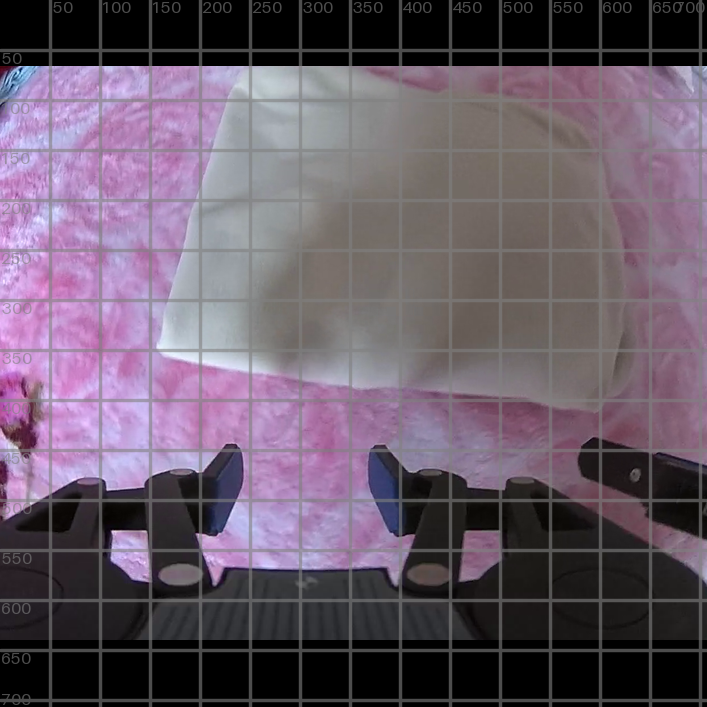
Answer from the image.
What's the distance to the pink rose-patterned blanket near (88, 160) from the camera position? Somewhere near 233 millimetres.
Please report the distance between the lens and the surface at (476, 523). About 97 millimetres.
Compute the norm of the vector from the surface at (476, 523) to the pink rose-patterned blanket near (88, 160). They're about 311 millimetres apart.
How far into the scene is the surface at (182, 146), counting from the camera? 242 millimetres.
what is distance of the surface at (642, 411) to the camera That's 220 millimetres.
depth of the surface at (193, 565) It's roughly 61 millimetres from the lens.
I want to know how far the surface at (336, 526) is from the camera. 191 millimetres.
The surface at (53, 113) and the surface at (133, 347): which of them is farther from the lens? It would be the surface at (53, 113).
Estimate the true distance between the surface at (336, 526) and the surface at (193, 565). Somewhere around 140 millimetres.
